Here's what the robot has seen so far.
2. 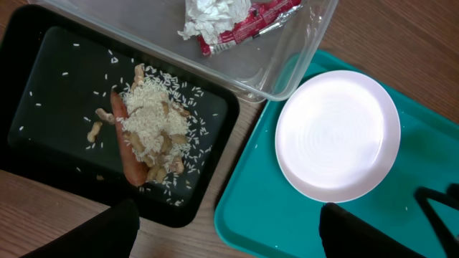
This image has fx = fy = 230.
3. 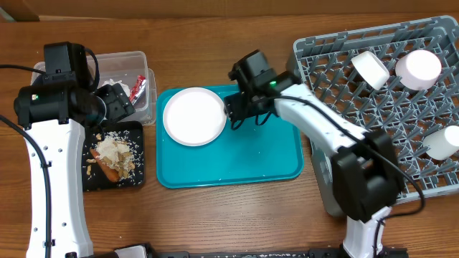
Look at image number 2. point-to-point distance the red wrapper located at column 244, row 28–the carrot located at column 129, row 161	22 centimeters.
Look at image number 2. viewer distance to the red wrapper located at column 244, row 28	29 centimeters.
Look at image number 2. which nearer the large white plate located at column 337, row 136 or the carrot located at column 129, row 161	The carrot.
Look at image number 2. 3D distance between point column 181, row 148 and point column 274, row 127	13 centimeters.
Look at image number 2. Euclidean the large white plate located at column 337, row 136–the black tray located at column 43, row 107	40 centimeters.
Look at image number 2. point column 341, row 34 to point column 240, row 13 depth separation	5 centimeters.
